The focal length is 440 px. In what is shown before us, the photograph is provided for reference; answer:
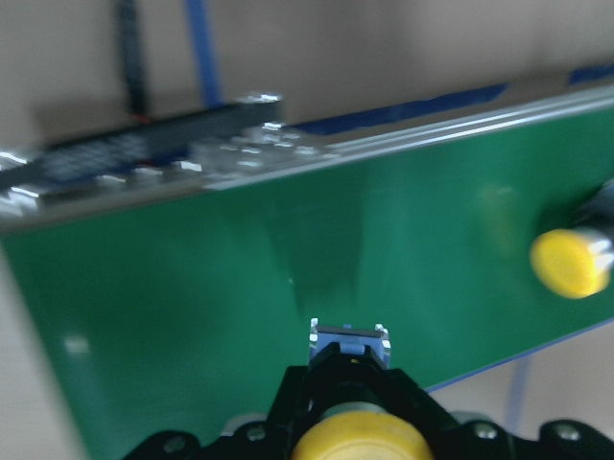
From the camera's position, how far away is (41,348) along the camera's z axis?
6.99 inches

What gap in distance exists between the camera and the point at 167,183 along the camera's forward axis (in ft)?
0.588

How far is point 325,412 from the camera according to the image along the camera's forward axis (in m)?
0.123

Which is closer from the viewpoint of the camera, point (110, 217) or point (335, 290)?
point (110, 217)

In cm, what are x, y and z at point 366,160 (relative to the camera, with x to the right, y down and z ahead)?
(2.6, -3.2, 19.8)

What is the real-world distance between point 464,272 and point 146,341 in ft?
0.530

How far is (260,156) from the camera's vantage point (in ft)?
0.612

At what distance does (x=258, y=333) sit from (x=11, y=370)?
130 mm

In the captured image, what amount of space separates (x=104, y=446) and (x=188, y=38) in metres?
0.191

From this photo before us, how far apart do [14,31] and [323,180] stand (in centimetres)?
14.3

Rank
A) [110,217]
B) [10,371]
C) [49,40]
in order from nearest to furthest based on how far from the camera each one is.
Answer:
[110,217] < [49,40] < [10,371]

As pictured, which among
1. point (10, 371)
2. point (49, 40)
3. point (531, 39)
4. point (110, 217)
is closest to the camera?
point (110, 217)

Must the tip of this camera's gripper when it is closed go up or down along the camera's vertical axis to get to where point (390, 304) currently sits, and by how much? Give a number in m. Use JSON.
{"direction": "up", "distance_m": 0.021}

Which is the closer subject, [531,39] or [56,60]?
[56,60]

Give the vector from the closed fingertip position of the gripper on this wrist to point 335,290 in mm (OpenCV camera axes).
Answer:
(0, -29, 51)

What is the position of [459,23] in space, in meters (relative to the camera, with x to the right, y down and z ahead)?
(0.092, -0.129, 0.274)

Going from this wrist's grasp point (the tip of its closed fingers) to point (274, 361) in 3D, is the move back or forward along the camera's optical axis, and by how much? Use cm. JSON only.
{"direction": "forward", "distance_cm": 5.3}

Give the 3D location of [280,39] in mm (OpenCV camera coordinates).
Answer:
(-15, -101, 234)

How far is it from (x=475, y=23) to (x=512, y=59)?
0.143ft

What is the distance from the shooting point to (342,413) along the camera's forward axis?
115 mm

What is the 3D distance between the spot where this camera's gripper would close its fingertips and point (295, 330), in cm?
5.5

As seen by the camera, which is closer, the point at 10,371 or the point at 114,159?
the point at 114,159

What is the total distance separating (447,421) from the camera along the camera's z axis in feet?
0.373

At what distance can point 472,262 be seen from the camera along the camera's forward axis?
0.778 feet

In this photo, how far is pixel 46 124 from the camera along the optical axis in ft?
0.656

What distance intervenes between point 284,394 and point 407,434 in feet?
0.120

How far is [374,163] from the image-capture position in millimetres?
200
